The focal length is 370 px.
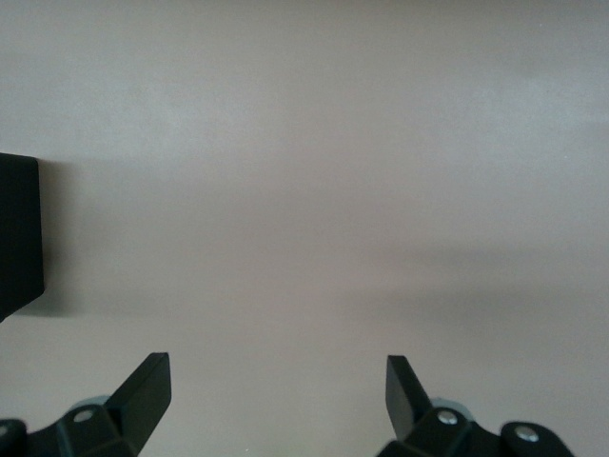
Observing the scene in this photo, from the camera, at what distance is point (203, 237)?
0.575 meters

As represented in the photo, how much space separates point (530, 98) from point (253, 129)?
1.350ft

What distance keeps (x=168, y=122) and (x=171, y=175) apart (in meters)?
0.079

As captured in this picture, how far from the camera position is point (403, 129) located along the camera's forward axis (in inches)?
21.52

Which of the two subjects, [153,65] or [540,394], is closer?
[153,65]

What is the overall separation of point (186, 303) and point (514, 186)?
0.544 meters

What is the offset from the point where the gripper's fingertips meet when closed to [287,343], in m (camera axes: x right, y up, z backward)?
(-0.020, -0.125, -0.438)

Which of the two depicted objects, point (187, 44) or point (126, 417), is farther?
point (187, 44)

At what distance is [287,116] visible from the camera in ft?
1.789

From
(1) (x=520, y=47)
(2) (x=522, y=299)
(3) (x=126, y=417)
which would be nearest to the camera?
(3) (x=126, y=417)

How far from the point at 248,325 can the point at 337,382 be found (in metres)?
0.177

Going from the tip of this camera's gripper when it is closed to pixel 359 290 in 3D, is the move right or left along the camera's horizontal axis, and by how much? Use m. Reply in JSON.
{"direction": "right", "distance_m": 0.094}

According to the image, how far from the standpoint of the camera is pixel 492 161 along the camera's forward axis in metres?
0.553

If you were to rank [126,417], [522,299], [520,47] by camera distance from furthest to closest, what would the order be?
1. [522,299]
2. [520,47]
3. [126,417]

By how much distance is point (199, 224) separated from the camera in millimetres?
572

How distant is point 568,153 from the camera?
0.550m

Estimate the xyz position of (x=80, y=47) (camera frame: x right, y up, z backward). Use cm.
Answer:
(-33.0, 26.7, -53.2)

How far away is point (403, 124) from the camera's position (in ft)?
1.790

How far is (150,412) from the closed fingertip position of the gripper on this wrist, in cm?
5.6

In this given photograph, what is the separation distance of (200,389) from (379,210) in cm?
42.0

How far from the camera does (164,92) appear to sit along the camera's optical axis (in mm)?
541

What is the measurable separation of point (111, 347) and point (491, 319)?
24.59 inches

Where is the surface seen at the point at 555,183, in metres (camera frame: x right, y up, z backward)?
(0.379, 0.071, -0.557)

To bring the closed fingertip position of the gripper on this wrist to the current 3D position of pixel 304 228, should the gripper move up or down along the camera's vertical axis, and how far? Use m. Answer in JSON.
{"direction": "up", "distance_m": 0.061}

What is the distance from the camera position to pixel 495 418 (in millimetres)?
621

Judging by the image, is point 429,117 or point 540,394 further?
point 540,394

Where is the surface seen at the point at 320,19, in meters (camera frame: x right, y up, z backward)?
(0.019, 0.301, -0.523)
